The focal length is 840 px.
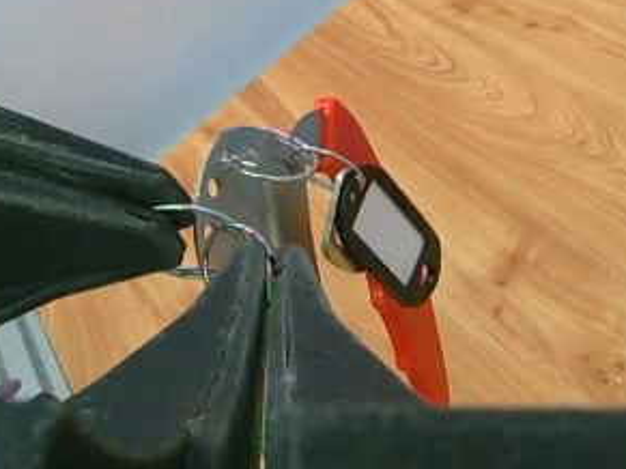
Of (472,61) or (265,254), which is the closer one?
(265,254)

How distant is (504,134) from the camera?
576 mm

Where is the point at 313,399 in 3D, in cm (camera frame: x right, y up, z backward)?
(0.0, -1.6, -8.3)

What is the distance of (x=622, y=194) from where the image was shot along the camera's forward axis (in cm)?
50.9

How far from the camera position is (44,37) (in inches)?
27.17

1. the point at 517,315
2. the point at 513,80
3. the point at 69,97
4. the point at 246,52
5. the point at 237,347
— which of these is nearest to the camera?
the point at 237,347

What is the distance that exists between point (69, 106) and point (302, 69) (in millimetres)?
210

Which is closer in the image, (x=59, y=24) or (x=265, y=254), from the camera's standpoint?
(x=265, y=254)

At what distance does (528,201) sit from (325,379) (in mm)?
470

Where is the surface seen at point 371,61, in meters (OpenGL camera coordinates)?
(0.048, 0.143, -0.680)

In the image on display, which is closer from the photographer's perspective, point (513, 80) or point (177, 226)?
point (177, 226)

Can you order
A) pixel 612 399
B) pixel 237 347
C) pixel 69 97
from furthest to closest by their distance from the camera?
pixel 69 97 > pixel 612 399 > pixel 237 347

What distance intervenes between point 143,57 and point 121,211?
2.063 feet

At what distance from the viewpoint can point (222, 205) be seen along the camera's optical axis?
16.7 cm

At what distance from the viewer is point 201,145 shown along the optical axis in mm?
718

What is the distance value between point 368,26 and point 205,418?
2.172 feet

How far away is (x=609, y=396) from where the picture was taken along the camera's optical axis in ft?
1.467

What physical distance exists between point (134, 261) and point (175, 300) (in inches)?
18.88

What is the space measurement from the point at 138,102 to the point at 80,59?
0.071 meters

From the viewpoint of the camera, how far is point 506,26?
633mm

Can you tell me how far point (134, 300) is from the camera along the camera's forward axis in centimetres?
64.7

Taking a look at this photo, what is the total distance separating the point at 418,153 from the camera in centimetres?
60.0

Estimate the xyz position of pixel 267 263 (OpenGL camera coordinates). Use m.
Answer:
(-0.007, -0.005, -0.138)
